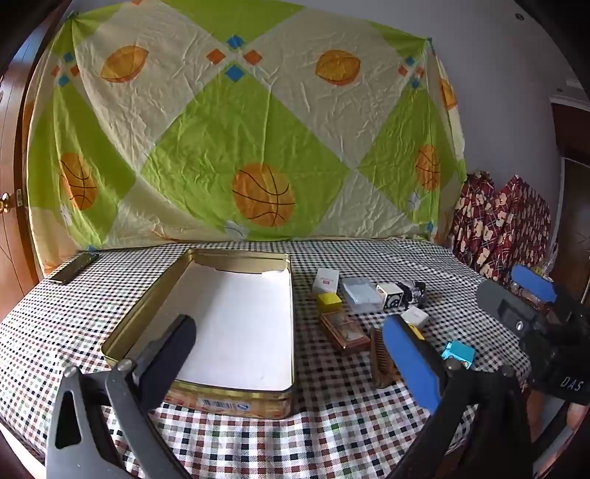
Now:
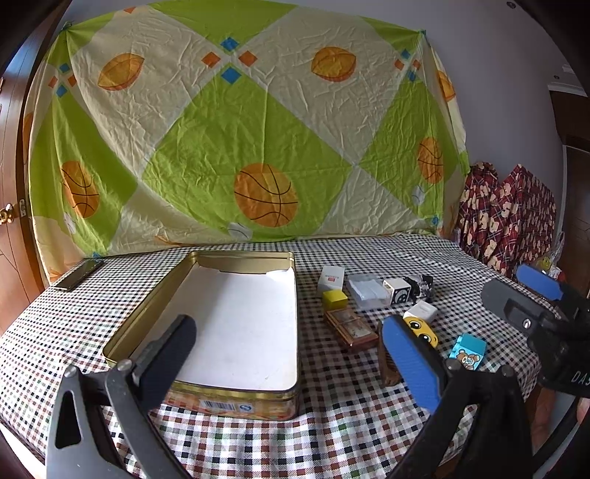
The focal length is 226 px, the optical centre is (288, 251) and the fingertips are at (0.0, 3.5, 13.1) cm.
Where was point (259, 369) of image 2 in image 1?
[255, 369]
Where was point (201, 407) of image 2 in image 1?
[198, 405]
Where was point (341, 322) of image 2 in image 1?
[335, 325]
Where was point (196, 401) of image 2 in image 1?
[193, 399]
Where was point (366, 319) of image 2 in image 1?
[359, 322]
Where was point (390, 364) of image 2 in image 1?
[382, 367]
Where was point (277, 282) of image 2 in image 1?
[273, 282]
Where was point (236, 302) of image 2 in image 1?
[233, 302]
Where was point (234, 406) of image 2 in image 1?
[232, 405]
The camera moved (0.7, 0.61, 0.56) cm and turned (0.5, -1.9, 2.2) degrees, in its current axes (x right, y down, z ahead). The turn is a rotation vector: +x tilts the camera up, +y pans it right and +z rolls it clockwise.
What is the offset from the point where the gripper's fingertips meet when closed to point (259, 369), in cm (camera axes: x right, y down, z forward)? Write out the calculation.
Match in image 1: (255, 369)
Lens distortion: too large to triangulate
Estimated depth ≈ 21.7 cm
Right of the camera ≈ -3.1 cm
Down from the camera ≈ 12.6 cm
Offset = (right, down, depth) - fingertips = (-3.1, 12.6, 21.7) - (0.0, 3.5, 13.1) = (-3.1, 9.1, 8.6) cm
Between the fingers? no
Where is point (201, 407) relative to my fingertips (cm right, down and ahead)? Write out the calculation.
Match in image 1: (198, 405)
Lens distortion: too large to triangulate
Estimated depth ≈ 15.4 cm
Right of the camera ≈ -7.7 cm
Down from the camera ≈ 13.8 cm
Offset = (right, down, depth) - fingertips = (-7.7, 13.8, 15.4) - (0.0, 3.5, 13.1) = (-7.7, 10.3, 2.3) cm
Between the fingers? no
